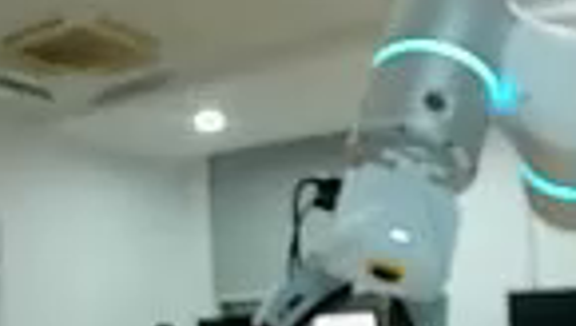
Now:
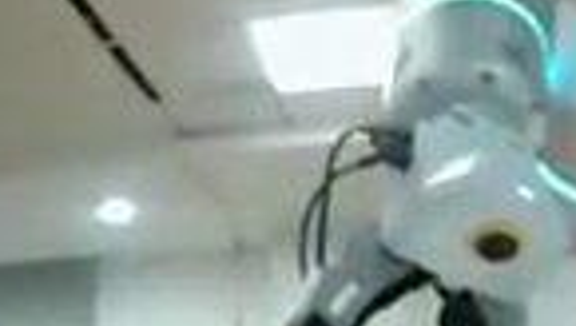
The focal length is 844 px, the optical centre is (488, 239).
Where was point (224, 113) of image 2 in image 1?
out of view
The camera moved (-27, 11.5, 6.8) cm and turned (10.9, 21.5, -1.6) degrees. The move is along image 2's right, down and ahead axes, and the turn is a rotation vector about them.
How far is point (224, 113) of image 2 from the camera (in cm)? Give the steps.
In image 1: out of view, so can't triangulate
Depth by eye ≈ 380.4 cm
